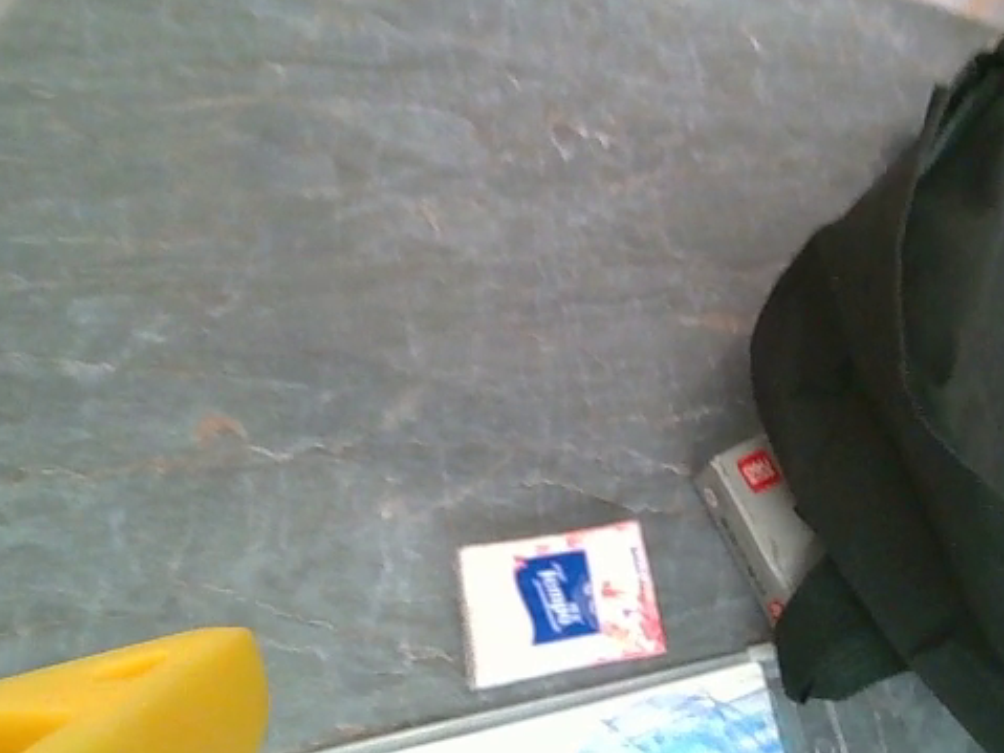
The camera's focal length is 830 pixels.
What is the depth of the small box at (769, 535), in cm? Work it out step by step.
Real span ~ 6.2 cm
Edge pixels: (725, 451), (797, 586)
Apparent span = sqrt((797 - 725)**2 + (586 - 451)**2) = 153 px
Distance = focal length * real span / apparent span = 830 * 6.2 / 153 = 33.6 cm
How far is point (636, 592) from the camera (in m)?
0.325
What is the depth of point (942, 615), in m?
0.267
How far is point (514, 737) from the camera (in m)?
0.315
